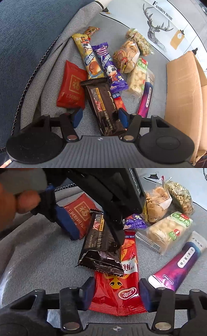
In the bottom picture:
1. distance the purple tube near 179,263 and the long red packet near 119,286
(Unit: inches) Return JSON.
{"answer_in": 3.7}
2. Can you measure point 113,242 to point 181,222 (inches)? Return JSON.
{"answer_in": 5.5}
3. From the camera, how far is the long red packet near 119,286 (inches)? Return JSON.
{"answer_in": 6.5}
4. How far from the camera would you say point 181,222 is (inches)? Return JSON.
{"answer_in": 9.4}
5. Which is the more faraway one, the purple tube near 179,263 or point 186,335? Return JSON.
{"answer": "purple tube near 179,263"}
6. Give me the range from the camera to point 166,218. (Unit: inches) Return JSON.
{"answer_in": 9.6}
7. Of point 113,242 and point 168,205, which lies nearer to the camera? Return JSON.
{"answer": "point 113,242"}
